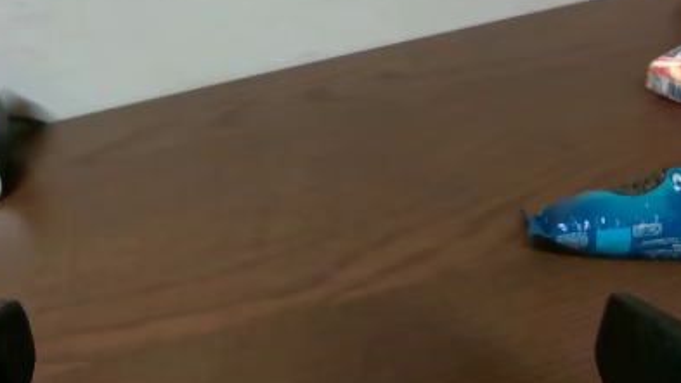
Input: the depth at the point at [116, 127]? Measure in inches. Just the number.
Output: 22.3
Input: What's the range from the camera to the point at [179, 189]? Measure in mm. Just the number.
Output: 454
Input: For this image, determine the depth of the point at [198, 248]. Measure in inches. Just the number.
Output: 15.3
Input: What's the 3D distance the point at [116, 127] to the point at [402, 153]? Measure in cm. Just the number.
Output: 30.6
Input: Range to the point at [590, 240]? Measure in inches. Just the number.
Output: 12.5
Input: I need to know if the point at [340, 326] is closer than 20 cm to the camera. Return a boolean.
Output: False
